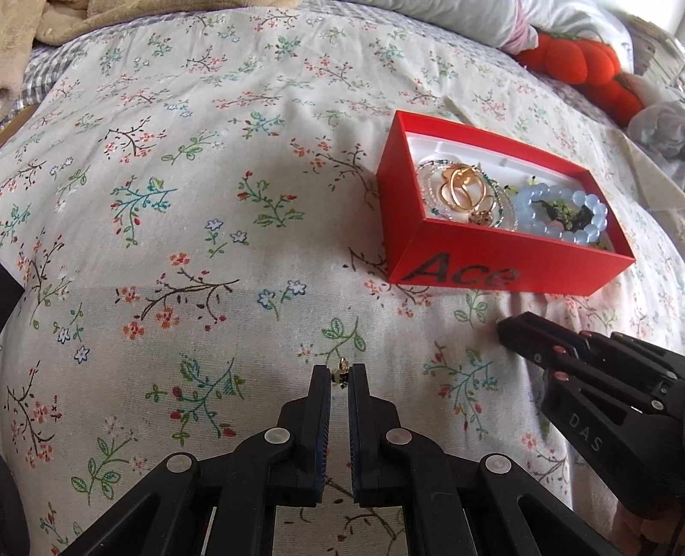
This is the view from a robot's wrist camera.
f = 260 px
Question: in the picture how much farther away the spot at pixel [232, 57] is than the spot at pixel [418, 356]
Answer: 14.2 centimeters

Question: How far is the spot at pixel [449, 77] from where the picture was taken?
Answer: 34.1 centimeters

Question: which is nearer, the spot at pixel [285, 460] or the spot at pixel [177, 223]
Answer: the spot at pixel [285, 460]

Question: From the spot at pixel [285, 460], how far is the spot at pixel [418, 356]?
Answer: 10.2 centimeters

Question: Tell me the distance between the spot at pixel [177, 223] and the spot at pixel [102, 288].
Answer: 5.7 centimeters

